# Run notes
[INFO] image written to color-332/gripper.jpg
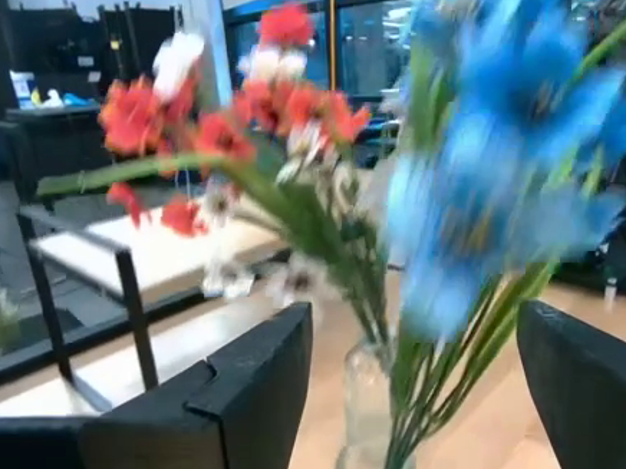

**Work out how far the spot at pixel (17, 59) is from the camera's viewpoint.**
It's roughly 2583 mm from the lens.

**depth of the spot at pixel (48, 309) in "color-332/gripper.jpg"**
Its depth is about 500 mm.

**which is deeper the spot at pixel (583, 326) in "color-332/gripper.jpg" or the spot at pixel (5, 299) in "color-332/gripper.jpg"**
It would be the spot at pixel (5, 299) in "color-332/gripper.jpg".

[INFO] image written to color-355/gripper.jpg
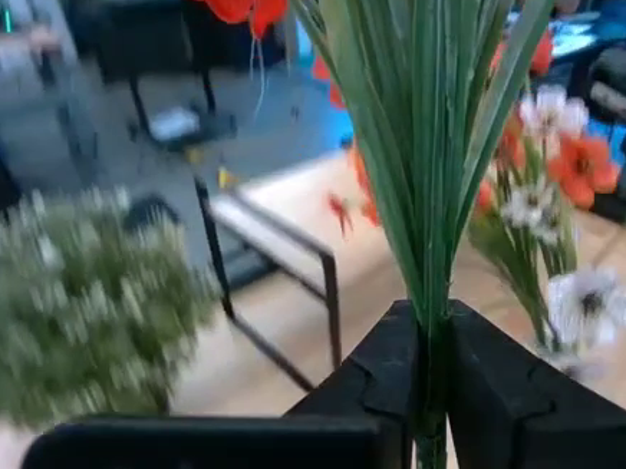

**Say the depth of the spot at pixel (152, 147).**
It's about 3077 mm away.

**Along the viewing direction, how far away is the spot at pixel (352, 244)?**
405 mm, roughly.

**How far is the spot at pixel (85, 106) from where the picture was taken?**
Around 3156 mm.

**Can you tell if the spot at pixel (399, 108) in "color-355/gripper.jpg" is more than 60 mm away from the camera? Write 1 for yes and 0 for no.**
1

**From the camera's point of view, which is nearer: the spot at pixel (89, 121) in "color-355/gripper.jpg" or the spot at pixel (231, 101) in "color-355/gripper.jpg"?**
The closer one is the spot at pixel (89, 121) in "color-355/gripper.jpg".

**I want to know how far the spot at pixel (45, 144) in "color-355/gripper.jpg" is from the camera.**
That's 3032 mm.

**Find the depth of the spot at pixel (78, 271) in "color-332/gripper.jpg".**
It's about 400 mm away.

